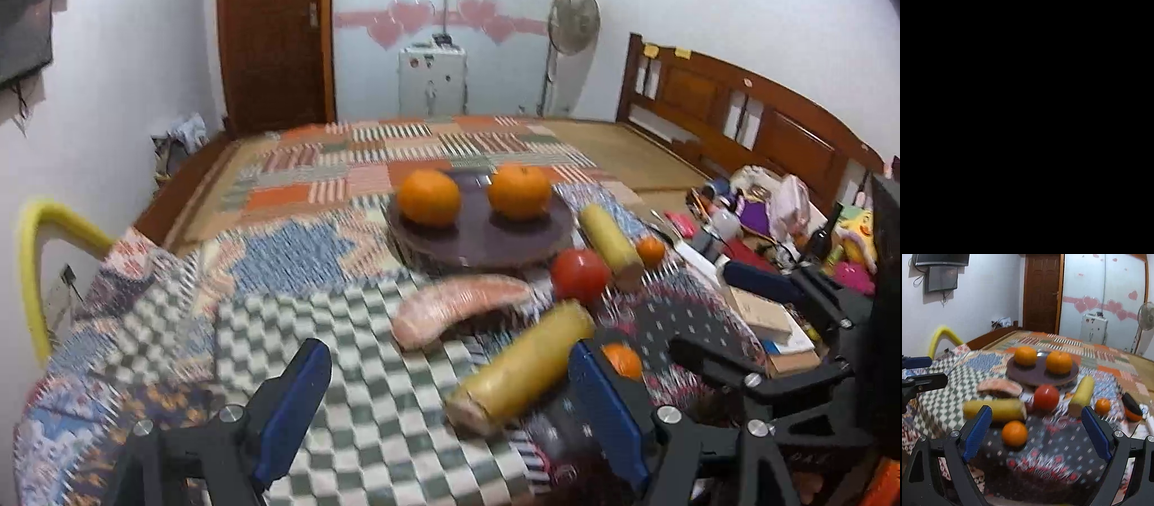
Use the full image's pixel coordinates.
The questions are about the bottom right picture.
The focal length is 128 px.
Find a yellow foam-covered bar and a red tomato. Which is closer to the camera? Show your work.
Yellow foam-covered bar: pixel (943, 330), depth ~ 105.2 cm
Red tomato: pixel (1046, 397), depth ~ 21.3 cm
Compare the depths: 21.3 < 105.2
Closer: red tomato
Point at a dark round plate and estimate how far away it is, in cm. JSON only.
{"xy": [1040, 375], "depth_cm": 33.0}
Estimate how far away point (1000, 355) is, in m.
0.446
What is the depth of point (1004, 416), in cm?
18.9
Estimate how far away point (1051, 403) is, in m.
0.214
